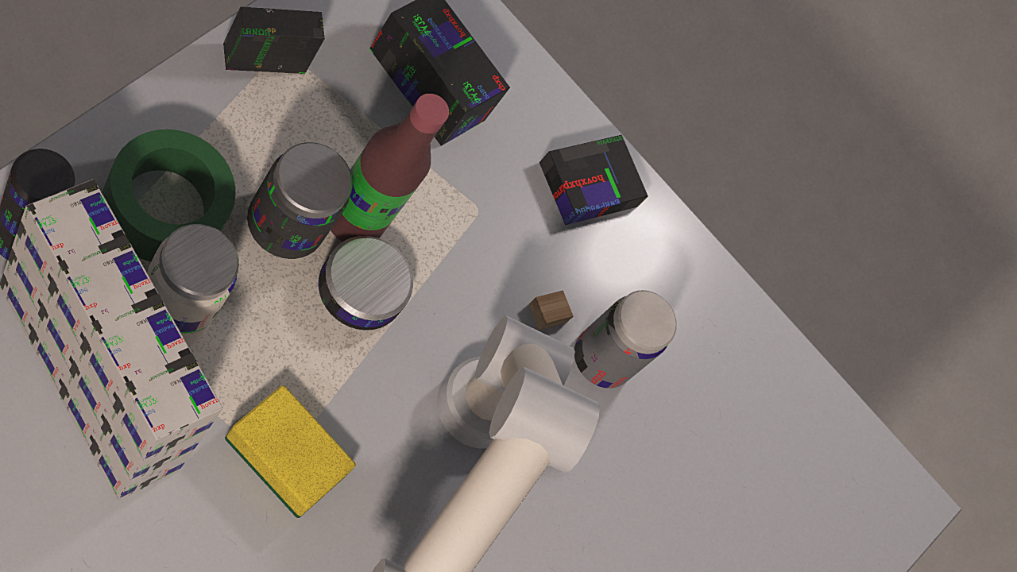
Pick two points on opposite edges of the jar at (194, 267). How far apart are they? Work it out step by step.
Actual size ≈ 7.6 cm
Edge pixels: (174, 231), (218, 309)
Size in pixels = √((218 - 174)² + (309 - 231)²) = 90 px
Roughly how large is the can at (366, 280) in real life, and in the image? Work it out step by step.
Actual size ≈ 8.9 cm
Edge pixels: (340, 321), (391, 244)
Size in pixels = √((391 - 340)² + (321 - 244)²) = 92 px
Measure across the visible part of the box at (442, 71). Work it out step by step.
Actual size ≈ 13.9 cm
Edge pixels: (396, 9), (480, 123)
Size in pixels = √((480 - 396)² + (123 - 9)²) = 142 px
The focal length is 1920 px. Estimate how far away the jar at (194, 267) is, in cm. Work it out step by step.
Depth = focal length × actual size / size in pixels = 1920 × 7.6 / 90 = 162.1 cm
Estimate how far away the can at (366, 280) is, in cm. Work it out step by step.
Depth = focal length × actual size / size in pixels = 1920 × 8.9 / 92 = 185.7 cm
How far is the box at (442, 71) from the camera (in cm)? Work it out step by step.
Depth = focal length × actual size / size in pixels = 1920 × 13.9 / 142 = 187.9 cm
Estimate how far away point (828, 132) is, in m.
3.318
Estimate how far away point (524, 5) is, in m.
3.188
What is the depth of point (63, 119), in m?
2.811
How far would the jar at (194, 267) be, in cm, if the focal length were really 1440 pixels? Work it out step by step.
Depth = focal length × actual size / size in pixels = 1440 × 7.6 / 90 = 121.6 cm
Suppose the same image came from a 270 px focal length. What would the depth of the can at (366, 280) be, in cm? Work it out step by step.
Depth = focal length × actual size / size in pixels = 270 × 8.9 / 92 = 26.1 cm
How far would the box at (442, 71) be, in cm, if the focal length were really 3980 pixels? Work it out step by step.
Depth = focal length × actual size / size in pixels = 3980 × 13.9 / 142 = 389.6 cm
